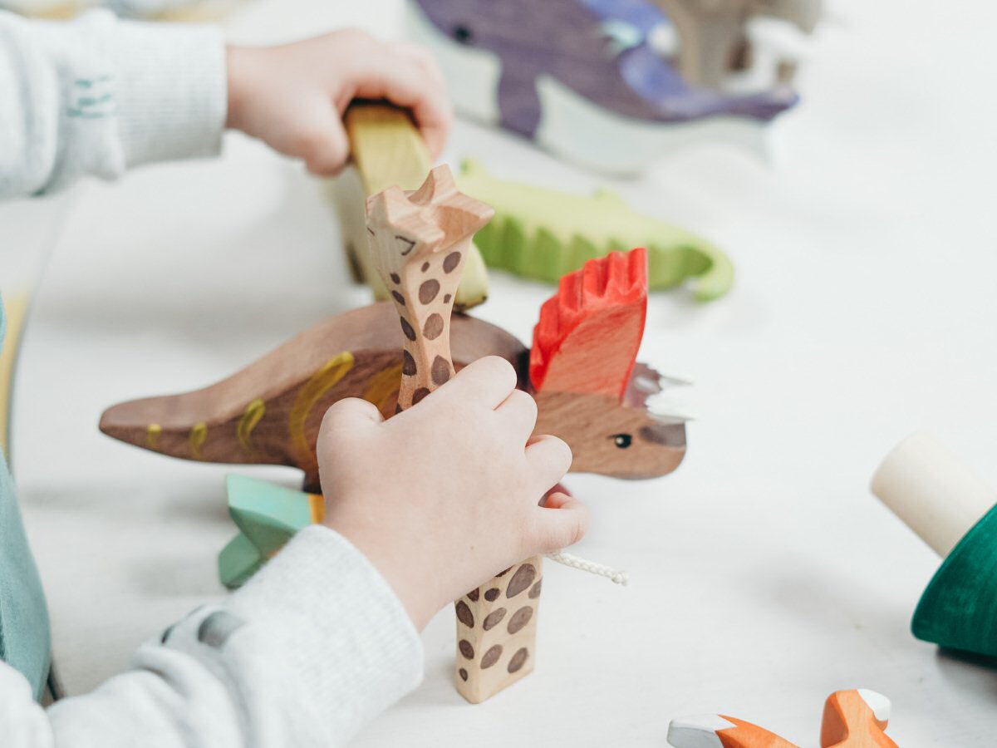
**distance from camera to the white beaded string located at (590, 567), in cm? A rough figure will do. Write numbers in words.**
Forty-six centimetres

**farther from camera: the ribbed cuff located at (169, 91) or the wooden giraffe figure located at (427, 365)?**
The ribbed cuff

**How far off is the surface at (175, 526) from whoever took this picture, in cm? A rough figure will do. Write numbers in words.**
Fifty-two centimetres

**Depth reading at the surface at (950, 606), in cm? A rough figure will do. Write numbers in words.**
Forty-seven centimetres

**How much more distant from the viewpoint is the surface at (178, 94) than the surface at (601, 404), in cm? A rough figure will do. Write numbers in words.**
Ten centimetres

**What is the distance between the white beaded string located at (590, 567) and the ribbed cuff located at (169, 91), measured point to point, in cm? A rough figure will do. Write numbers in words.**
Twenty-five centimetres

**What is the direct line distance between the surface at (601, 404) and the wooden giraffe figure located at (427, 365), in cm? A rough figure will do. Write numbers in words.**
Seven centimetres

